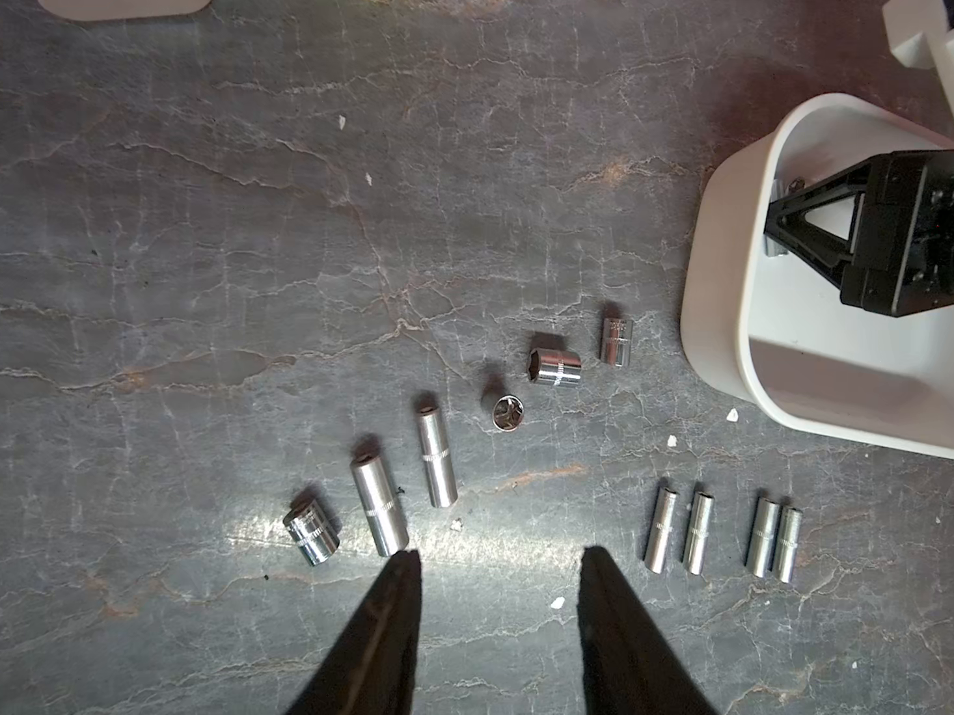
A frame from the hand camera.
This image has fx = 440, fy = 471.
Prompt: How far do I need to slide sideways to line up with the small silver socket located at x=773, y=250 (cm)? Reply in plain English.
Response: 18.2 cm to the right to line up with the small silver socket located at x=773, y=250.

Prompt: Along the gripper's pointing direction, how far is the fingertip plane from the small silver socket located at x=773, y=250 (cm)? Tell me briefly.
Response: The small silver socket located at x=773, y=250 is 21.7 cm ahead.

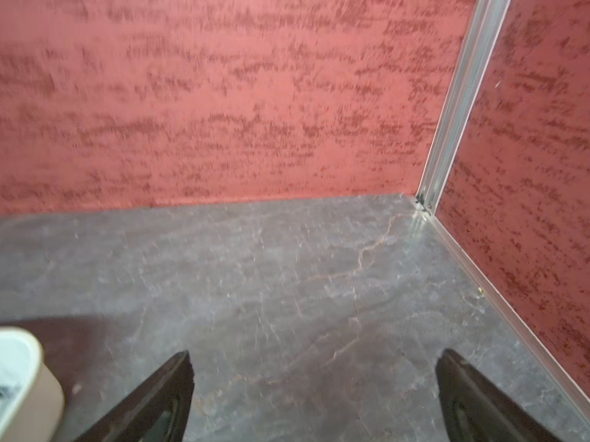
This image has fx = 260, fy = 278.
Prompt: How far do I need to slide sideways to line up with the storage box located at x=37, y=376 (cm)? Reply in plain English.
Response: 20.7 cm to the left to line up with the storage box located at x=37, y=376.

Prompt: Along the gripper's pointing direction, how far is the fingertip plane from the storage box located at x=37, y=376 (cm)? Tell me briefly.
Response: The storage box located at x=37, y=376 is 5.9 cm ahead.

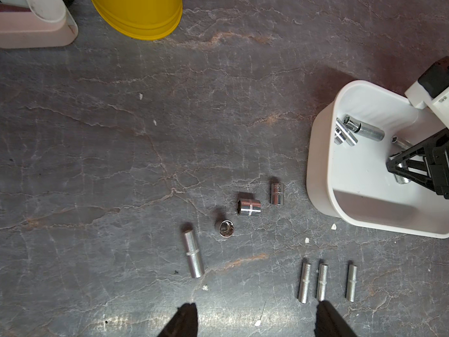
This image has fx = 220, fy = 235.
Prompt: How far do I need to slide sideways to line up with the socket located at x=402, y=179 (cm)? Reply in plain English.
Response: 24.2 cm to the right to line up with the socket located at x=402, y=179.

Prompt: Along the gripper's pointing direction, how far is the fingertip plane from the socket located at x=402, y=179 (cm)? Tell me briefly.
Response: The socket located at x=402, y=179 is 26.2 cm ahead.

